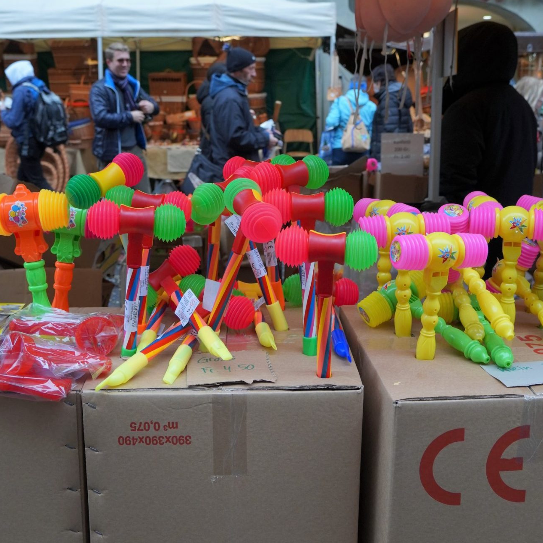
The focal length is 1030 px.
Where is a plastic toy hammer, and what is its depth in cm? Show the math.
Location: (136, 234)
Edge pixels: (127, 355), (136, 208)
Apparent size = sqrt((136 - 127)**2 + (355 - 208)**2) = 147 px
Actual size ~ 21.7 cm
Depth = focal length * actual size / apparent size = 1030 * 21.7 / 147 = 152.0 cm
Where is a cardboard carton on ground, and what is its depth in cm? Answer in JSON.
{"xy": [227, 523], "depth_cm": 148.3}
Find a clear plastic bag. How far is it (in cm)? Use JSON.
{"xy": [46, 358], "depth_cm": 149.8}
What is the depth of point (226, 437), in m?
1.454
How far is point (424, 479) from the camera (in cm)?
144.8
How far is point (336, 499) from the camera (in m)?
1.491
